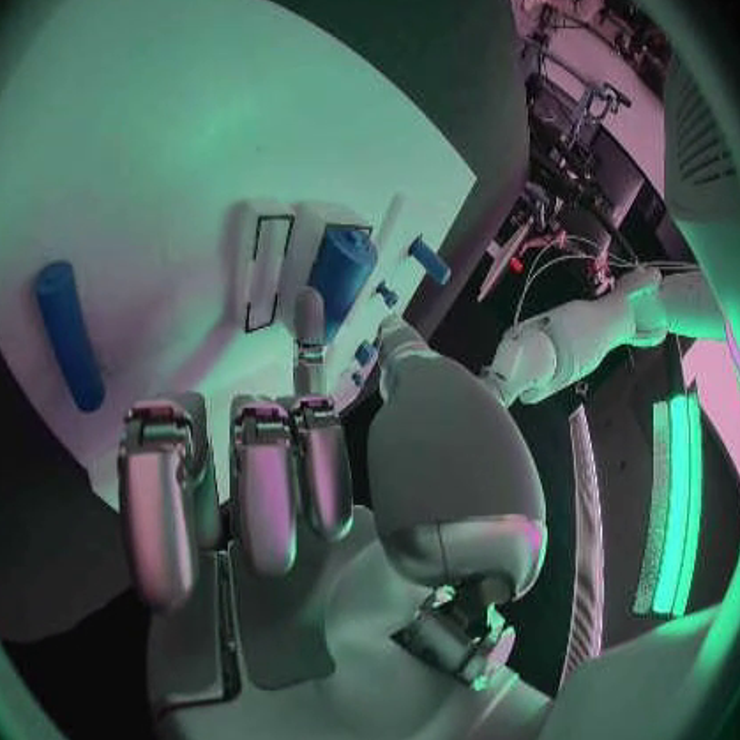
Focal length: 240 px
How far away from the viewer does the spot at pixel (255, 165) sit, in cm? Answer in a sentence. Looking through the camera, the spot at pixel (255, 165) is about 8 centimeters away.
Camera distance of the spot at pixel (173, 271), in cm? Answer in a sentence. Looking through the camera, the spot at pixel (173, 271) is about 8 centimeters away.
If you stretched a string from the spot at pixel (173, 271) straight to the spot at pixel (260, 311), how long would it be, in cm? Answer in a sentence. The estimated distance from the spot at pixel (260, 311) to the spot at pixel (173, 271) is 5 centimeters.
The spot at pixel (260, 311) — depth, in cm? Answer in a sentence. The depth of the spot at pixel (260, 311) is 12 centimeters.
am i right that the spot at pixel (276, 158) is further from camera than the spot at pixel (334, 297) no
